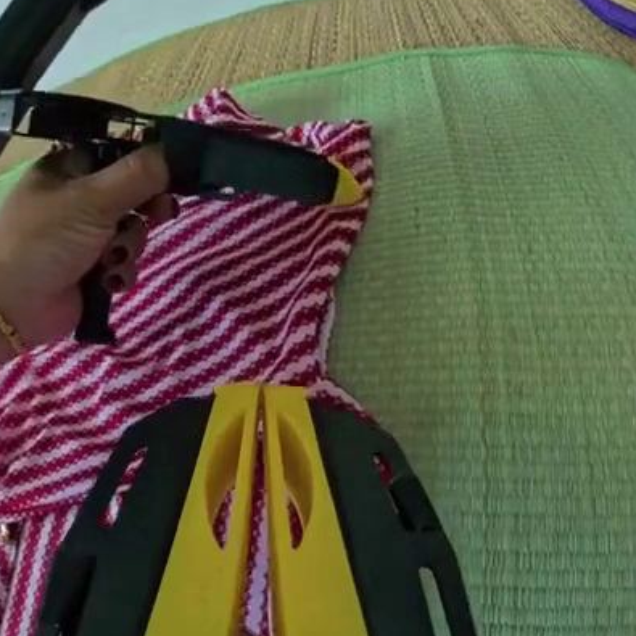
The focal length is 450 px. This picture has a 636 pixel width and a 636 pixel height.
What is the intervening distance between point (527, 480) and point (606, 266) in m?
0.147

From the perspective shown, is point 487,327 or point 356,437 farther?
point 487,327

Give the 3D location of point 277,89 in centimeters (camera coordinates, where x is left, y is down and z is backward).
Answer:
(3.8, -25.5, -47.7)

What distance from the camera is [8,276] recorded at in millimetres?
174

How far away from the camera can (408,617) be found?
2.39 inches

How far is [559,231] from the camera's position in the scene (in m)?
0.278

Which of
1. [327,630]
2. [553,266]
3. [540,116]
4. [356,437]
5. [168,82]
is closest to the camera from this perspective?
[327,630]

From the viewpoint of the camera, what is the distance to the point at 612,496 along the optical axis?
180mm

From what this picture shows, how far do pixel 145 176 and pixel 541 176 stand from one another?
270 mm

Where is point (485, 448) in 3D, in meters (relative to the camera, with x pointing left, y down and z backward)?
(-0.083, 0.060, -0.209)

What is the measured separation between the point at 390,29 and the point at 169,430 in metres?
0.584

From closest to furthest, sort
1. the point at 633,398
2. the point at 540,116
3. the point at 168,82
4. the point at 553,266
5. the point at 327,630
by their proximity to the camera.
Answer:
the point at 327,630 → the point at 633,398 → the point at 553,266 → the point at 540,116 → the point at 168,82

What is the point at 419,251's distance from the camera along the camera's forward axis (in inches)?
11.45

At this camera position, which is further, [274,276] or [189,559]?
[274,276]

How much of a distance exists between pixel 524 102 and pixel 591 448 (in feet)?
1.015

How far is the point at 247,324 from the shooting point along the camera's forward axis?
283 mm

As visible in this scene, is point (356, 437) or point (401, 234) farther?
point (401, 234)

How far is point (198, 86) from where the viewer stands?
21.52 inches

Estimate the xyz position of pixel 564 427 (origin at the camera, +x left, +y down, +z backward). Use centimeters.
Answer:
(-12.4, 4.9, -20.5)

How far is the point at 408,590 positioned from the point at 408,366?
0.603ft

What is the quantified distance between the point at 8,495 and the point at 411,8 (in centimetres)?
70.4

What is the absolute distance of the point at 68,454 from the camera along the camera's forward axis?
25.4 centimetres

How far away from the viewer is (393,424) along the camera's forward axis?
227mm
